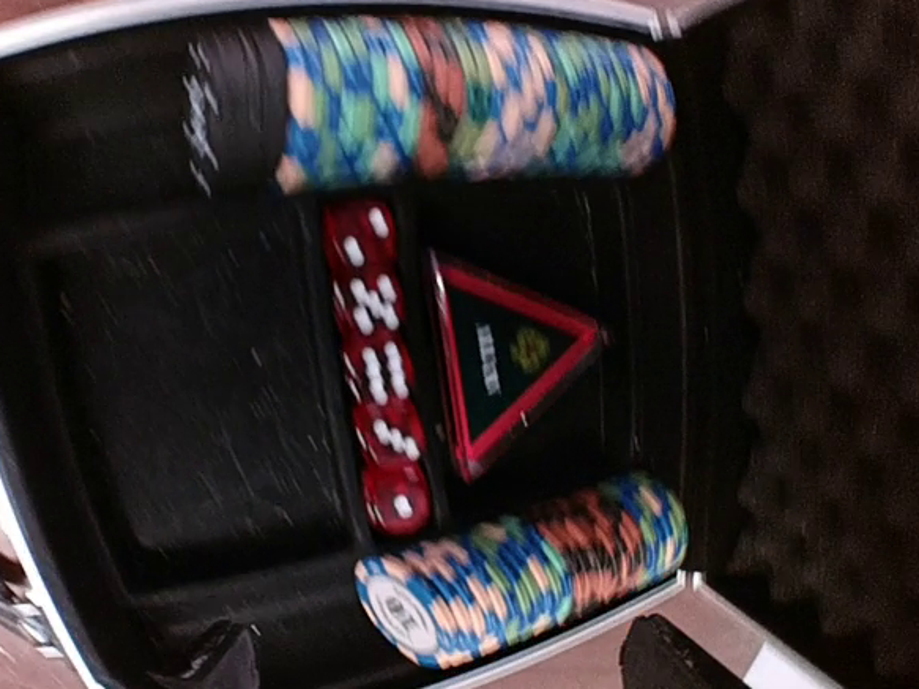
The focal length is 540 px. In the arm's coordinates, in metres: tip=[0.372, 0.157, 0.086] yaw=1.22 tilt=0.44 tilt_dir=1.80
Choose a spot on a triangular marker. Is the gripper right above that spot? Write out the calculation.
Triangular marker: at (516, 346)
Where the gripper would land: (363, 532)
Error right in the image ~ 0.051 m
Error up in the image ~ 0.049 m
Image right, in the arm's axes = (cos(yaw), sin(yaw)) = (cos(1.22), sin(1.22)) = (0.344, 0.939)
Image up, in the arm's axes = (-sin(yaw), cos(yaw)) = (-0.939, 0.344)
Move = error right * image right + error up * image up = 0.051 * (0.344, 0.939) + 0.049 * (-0.939, 0.344) = (-0.028, 0.065) m
Target = tip + move = (0.372, 0.157) + (-0.028, 0.065) = (0.344, 0.222) m
Distance to move = sqrt((-0.028)**2 + 0.065**2) = 0.071 m
Lined up (within 0.02 m)? 0.071 >= 0.02, so no
